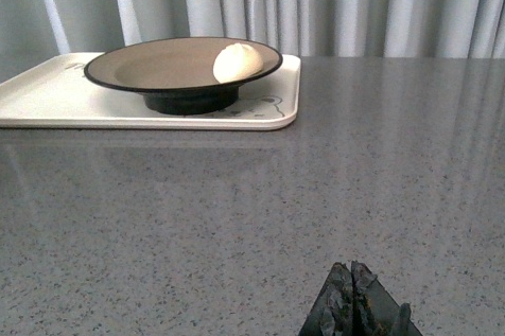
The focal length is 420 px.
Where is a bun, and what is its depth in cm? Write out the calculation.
Position in the image: (238, 63)
Edge pixels: (213, 68), (260, 55)
Apparent span = sqrt((260 - 213)^2 + (68 - 55)^2) = 49 px
Physical span ≈ 5.5 cm
Depth = focal length * physical span / apparent span = 420 * 5.5 / 49 = 47.1 cm
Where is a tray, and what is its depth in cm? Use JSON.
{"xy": [40, 99], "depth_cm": 52.2}
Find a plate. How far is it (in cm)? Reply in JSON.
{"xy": [156, 65], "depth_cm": 56.1}
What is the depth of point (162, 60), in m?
0.572
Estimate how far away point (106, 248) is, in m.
0.280
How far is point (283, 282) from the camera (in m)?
0.255
